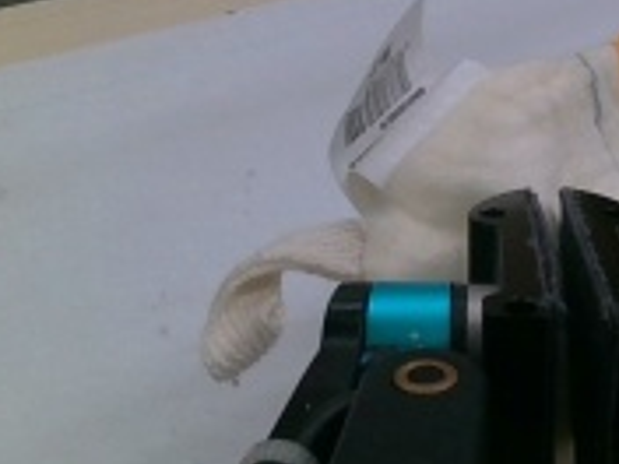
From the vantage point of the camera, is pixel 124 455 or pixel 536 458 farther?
pixel 124 455

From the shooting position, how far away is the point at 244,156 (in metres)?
0.26

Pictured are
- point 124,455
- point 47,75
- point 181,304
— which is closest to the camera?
point 124,455

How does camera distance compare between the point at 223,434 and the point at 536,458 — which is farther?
the point at 223,434

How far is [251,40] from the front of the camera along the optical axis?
0.30 meters

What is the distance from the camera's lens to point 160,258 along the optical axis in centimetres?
22.8

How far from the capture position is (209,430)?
7.43 inches

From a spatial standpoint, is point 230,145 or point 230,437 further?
point 230,145

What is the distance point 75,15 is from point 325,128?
4.94 inches

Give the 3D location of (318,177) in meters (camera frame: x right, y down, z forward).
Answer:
(0.004, -0.017, 0.249)

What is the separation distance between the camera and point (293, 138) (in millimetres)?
262

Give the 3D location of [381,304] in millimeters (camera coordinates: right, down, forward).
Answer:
(8, 8, 81)

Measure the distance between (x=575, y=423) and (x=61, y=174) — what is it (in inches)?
8.08

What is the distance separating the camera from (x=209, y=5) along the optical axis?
1.074ft

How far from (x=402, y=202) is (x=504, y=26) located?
23.0cm

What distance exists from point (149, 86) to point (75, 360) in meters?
0.12

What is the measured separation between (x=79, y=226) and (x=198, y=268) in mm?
39

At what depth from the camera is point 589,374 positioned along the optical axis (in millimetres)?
75

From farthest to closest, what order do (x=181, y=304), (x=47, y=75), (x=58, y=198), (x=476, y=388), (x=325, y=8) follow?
(x=325, y=8)
(x=47, y=75)
(x=58, y=198)
(x=181, y=304)
(x=476, y=388)

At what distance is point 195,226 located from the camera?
23.6cm

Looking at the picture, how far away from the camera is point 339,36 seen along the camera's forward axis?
12.06 inches

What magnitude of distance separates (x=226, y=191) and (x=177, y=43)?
0.277ft

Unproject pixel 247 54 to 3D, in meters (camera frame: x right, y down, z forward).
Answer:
(-0.022, -0.067, 0.298)
